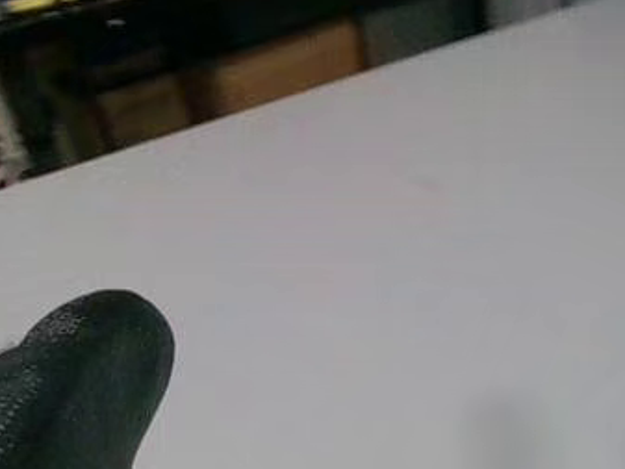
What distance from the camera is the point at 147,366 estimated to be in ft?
0.31

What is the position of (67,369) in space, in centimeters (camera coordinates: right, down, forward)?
(-2.5, 1.4, 7.6)

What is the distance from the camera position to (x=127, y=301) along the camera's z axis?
9.0 centimetres

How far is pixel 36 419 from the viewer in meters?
0.07

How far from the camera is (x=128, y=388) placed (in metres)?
0.09

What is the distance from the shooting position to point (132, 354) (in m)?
0.09

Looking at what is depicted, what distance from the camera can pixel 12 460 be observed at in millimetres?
65

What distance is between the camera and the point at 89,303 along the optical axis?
8.8 centimetres

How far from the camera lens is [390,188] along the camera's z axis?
462mm

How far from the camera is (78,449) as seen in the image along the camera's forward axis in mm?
73
